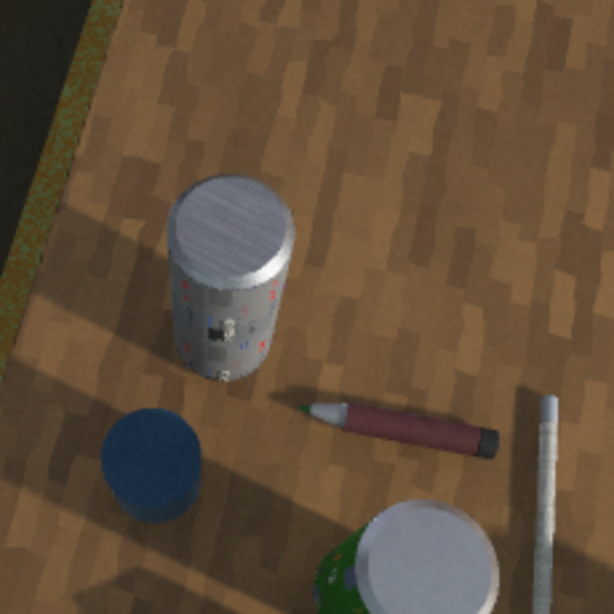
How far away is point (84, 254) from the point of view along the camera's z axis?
49.7 cm

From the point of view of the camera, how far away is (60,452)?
1.486 ft

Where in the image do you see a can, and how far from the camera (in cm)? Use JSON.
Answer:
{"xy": [409, 577], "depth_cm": 32.0}

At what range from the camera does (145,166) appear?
52.2 centimetres

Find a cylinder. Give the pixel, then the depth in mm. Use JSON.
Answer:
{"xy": [153, 465], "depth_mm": 404}

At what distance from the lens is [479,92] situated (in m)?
0.566

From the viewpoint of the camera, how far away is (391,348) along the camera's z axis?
19.57 inches

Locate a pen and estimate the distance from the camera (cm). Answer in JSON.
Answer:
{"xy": [543, 529], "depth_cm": 46.1}

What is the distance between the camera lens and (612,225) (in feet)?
1.775

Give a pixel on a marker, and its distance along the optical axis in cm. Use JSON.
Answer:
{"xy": [409, 428], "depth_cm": 46.5}

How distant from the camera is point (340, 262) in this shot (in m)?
0.513
